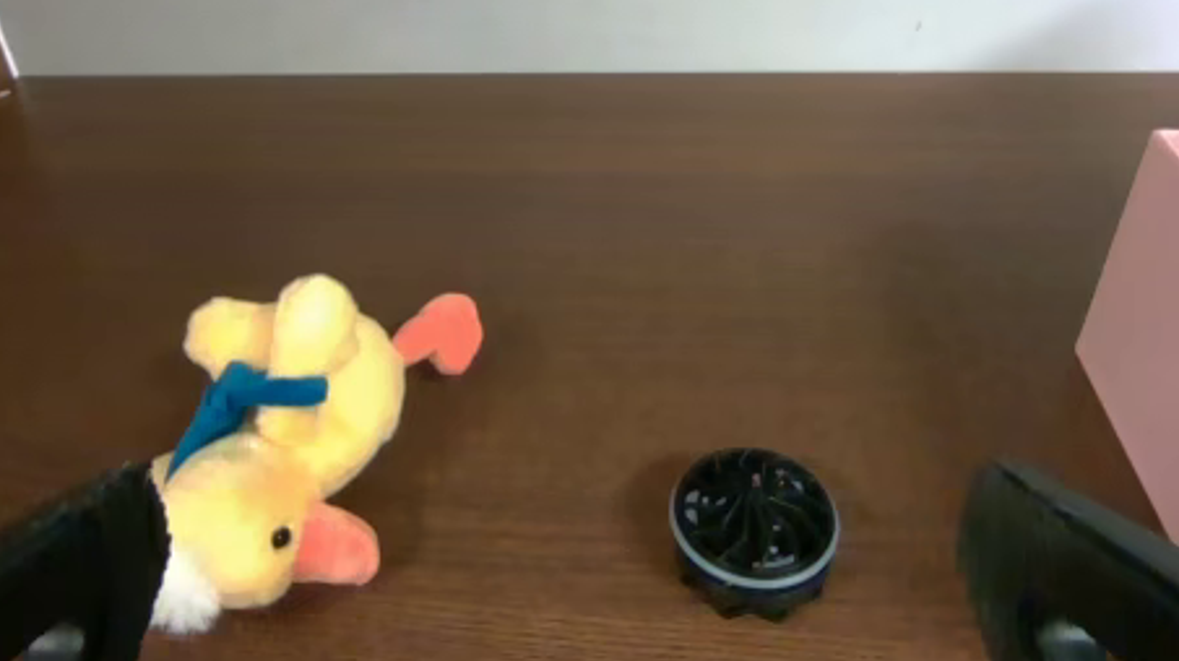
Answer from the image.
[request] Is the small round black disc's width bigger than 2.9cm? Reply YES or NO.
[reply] YES
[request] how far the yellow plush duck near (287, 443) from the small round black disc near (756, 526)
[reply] They're about 15.0cm apart.
